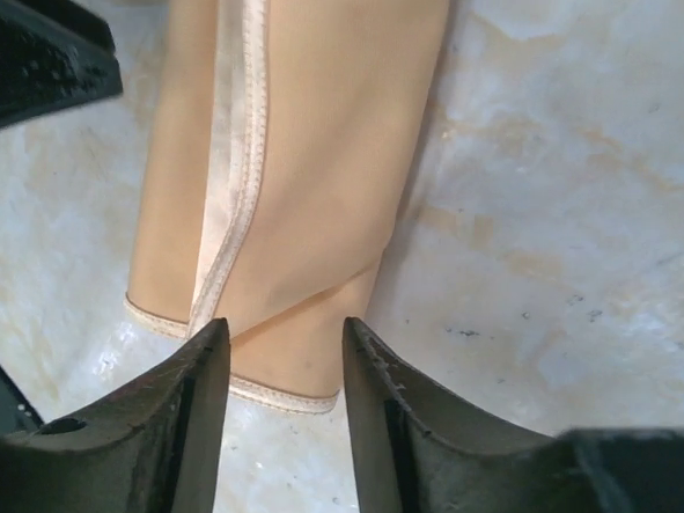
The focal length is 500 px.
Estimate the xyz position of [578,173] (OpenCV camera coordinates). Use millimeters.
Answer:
(70, -25, 155)

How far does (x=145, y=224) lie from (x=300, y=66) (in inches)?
3.91

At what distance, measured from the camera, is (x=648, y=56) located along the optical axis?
5.62 inches

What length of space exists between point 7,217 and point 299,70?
210 mm

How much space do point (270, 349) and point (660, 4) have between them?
151 mm

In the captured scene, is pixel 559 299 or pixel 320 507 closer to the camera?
pixel 559 299

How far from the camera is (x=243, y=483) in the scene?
23.5 cm

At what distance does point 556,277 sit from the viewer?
164 millimetres

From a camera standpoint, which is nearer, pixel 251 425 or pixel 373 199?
pixel 373 199

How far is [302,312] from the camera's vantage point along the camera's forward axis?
0.173 metres

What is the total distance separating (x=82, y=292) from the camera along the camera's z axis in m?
0.249

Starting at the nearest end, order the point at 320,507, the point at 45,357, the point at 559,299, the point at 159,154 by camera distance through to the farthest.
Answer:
the point at 559,299 → the point at 159,154 → the point at 320,507 → the point at 45,357

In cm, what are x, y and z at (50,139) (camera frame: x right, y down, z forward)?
(-14.4, -5.8, 23.4)

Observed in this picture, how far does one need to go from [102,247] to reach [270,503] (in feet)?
0.482

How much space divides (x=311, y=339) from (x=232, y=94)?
0.086 m

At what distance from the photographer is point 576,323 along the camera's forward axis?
0.165 meters

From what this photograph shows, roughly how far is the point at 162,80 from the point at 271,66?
0.235 feet

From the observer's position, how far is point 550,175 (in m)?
0.158

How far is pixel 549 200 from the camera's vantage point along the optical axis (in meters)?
0.160

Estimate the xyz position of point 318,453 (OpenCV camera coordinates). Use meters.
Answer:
(-0.010, 0.085, 0.214)

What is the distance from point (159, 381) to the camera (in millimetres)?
92

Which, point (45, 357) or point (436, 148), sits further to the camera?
point (45, 357)

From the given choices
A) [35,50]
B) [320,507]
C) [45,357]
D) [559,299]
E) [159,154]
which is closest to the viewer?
[35,50]
